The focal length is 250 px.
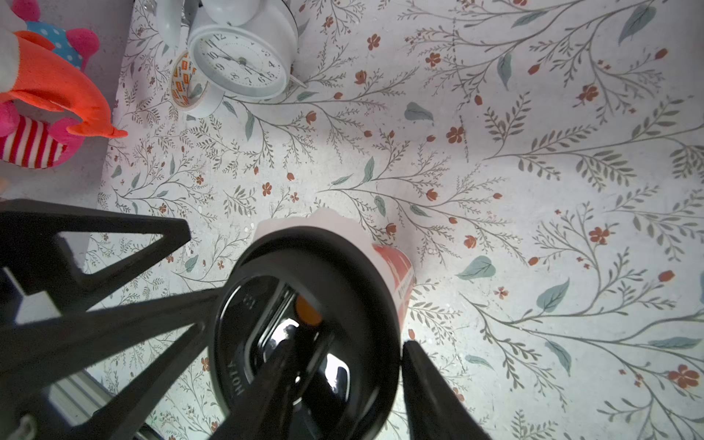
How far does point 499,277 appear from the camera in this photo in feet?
0.75

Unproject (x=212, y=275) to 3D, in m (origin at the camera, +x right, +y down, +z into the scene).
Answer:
(-0.200, 0.081, 0.359)

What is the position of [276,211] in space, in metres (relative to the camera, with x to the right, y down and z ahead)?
(-0.096, -0.006, 0.325)

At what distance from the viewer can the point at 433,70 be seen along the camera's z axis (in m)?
0.26

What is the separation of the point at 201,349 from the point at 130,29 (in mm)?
699

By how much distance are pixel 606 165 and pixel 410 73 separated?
0.637ft

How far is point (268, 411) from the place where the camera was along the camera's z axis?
6.7 cm

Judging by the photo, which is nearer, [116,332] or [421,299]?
[116,332]

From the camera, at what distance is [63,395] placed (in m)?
0.47

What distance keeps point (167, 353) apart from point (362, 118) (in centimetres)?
26.2

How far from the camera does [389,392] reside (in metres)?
0.10

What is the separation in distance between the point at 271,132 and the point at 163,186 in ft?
0.74

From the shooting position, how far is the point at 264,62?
0.28 metres

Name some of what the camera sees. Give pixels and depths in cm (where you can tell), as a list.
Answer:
- white alarm clock [239, 65]: 27.4 cm
- tape roll [186, 81]: 39.4 cm
- leak-proof paper [324, 220]
- black lid [304, 304]

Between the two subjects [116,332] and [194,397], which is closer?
[116,332]

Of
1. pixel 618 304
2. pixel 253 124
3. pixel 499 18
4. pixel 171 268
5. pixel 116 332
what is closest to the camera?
pixel 116 332

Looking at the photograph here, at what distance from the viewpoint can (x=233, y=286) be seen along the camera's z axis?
4.16 inches

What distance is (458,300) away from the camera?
0.789 feet
